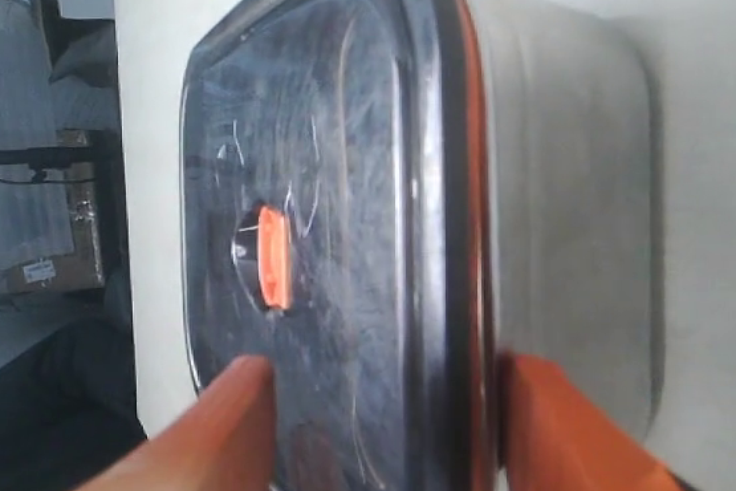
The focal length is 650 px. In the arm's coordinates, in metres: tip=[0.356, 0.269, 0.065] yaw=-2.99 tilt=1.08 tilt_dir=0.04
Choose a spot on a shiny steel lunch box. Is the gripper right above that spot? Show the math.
Shiny steel lunch box: at (565, 179)
Going straight down, the gripper lands at: (405, 402)
Error right in the image ~ -0.010 m (measured parallel to the ground, though from here the point appears right of the landing spot)
Error up in the image ~ 0.037 m
Image right, in the arm's axes = (cos(yaw), sin(yaw)) = (cos(-2.99), sin(-2.99)) = (-0.989, -0.151)
Image up, in the arm's axes = (-sin(yaw), cos(yaw)) = (0.151, -0.989)
Move = error right * image right + error up * image up = -0.010 * (-0.989, -0.151) + 0.037 * (0.151, -0.989) = (0.015, -0.035) m
New position = tip + move = (0.356, 0.269) + (0.015, -0.035) = (0.371, 0.234) m
Distance to move = sqrt(0.015**2 + (-0.035)**2) = 0.038 m
Lined up (within 0.02 m)? 0.038 >= 0.02, so no
